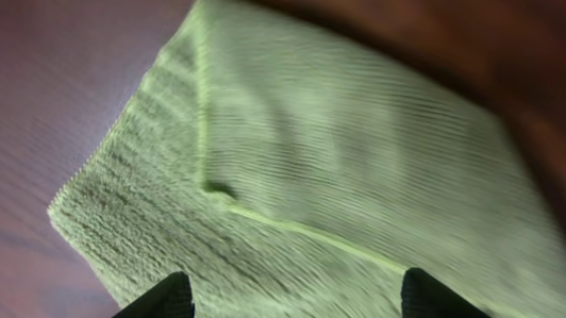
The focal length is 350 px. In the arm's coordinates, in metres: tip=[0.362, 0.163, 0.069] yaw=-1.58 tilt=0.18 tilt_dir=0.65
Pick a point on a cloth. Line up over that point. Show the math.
Cloth: pixel (295, 173)
Going straight down, the gripper lands at: (308, 197)
Error right in the picture ≈ -0.007 m
Error up in the picture ≈ 0.012 m
Picture right, in the arm's axes = (cos(yaw), sin(yaw)) = (cos(-1.58), sin(-1.58)) = (-0.009, -1.000)
Picture up, in the arm's axes = (-sin(yaw), cos(yaw)) = (1.000, -0.009)
Move = error right * picture right + error up * picture up = -0.007 * (-0.009, -1.000) + 0.012 * (1.000, -0.009) = (0.012, 0.007) m
Goal = tip + move = (0.362, 0.163) + (0.012, 0.007) = (0.374, 0.170) m
Distance to move = sqrt(0.012^2 + 0.007^2) = 0.014 m
Lined up before moving (within 0.02 m)? 0.014 < 0.02, so yes
